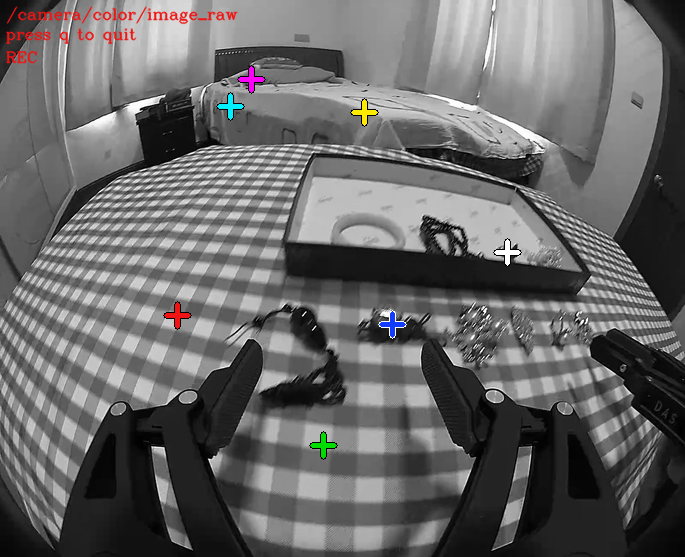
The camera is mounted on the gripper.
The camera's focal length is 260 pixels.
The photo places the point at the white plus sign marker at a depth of twenty-five centimetres.
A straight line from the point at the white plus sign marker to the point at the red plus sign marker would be thirty-two centimetres long.
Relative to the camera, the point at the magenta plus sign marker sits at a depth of one hundred forty-eight centimetres.
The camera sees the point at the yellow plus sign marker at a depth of fifty-three centimetres.
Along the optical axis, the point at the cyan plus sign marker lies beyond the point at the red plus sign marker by ninety-eight centimetres.
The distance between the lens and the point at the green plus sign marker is twelve centimetres.
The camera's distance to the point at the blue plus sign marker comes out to seventeen centimetres.
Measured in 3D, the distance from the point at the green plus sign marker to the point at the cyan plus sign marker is one hundred fifty-eight centimetres.
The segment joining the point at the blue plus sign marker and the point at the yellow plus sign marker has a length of fifty-five centimetres.
